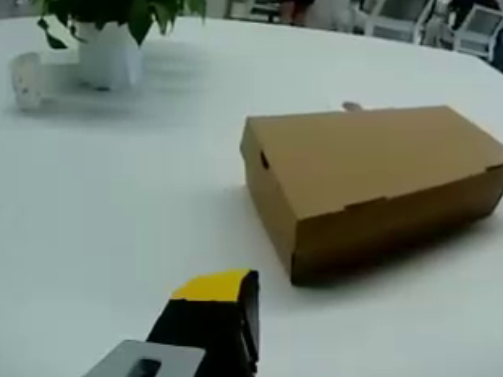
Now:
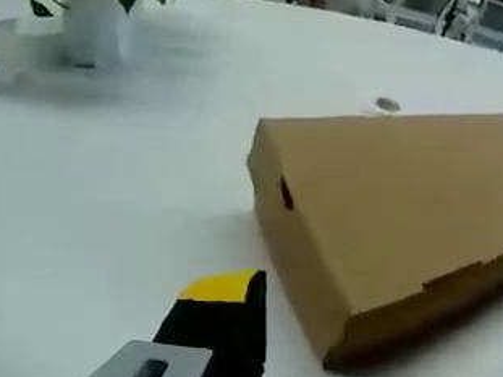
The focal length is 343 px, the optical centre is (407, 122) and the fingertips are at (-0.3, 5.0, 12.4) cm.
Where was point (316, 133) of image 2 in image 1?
[289, 124]
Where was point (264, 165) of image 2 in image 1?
[250, 148]
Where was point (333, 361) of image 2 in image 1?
[300, 273]
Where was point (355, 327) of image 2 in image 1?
[305, 232]
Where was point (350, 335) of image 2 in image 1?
[303, 240]
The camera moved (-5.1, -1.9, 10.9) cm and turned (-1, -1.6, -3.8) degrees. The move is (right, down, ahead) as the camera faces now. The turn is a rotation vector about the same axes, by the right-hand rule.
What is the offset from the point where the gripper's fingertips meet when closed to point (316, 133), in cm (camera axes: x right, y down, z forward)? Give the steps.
Match in image 1: (289, 124)
Lens distortion: small
Corrected for the turn = (289, 124) rotated by (1, 1.6, 3.8) degrees = (300, 111)
Parallax in y = 111 - 133 = -22 px
Pixels from centre = 111 - 122 = -11 px
Depth = (focal length * move down - pixels from centre * move ahead) / parallax = (343 * (-1.9) - (-11) * 10.9) / (-22) = (-651.7 - (-119.9)) / (-22) = -531.8 / (-22) = 24.2 cm
Right of the camera ~ -6.6 cm
Down from the camera ~ 0.8 cm
Offset = (right, down, depth) - fingertips = (-6.6, 0.8, 24.2) - (-0.3, 5.0, 12.4) = (-6.3, -4.2, 11.8) cm
Between the fingers? no
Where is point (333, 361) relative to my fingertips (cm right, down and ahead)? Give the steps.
Match in image 1: (300, 273)
Lens distortion: too large to triangulate
Depth ~ 17.0 cm
Right of the camera ~ -4.5 cm
Down from the camera ~ 14.7 cm
Offset = (right, down, depth) - fingertips = (-4.5, 14.7, 17.0) - (-0.3, 5.0, 12.4) = (-4.2, 9.7, 4.6) cm
Between the fingers? no
